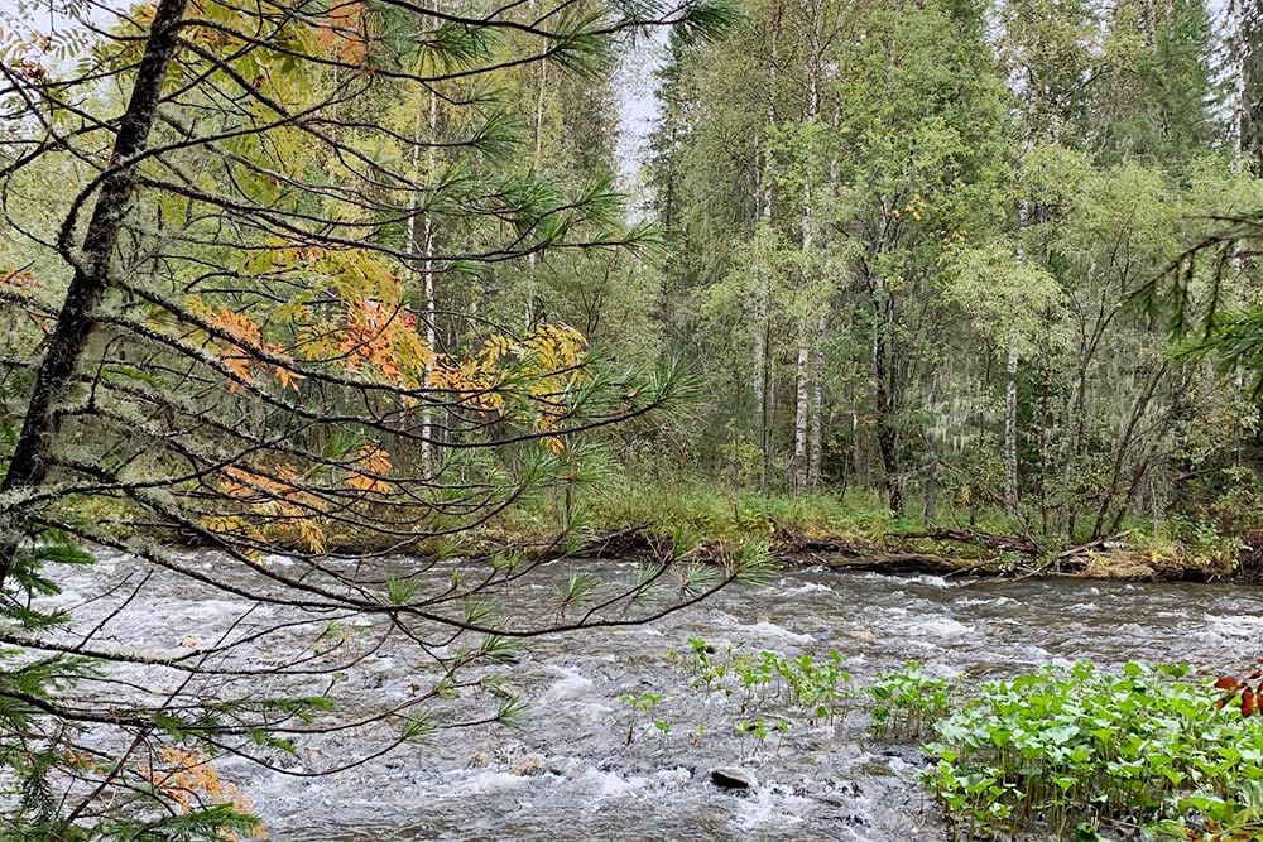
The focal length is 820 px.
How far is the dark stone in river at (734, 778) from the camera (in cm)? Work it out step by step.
Endpoints: (710, 779), (753, 780)
True span ≈ 25.3 cm
Apparent span = √((753 - 710)² + (780 - 779)²) = 43 px
Depth = focal length × true span / apparent span = 820 × 25.3 / 43 = 482.5 cm
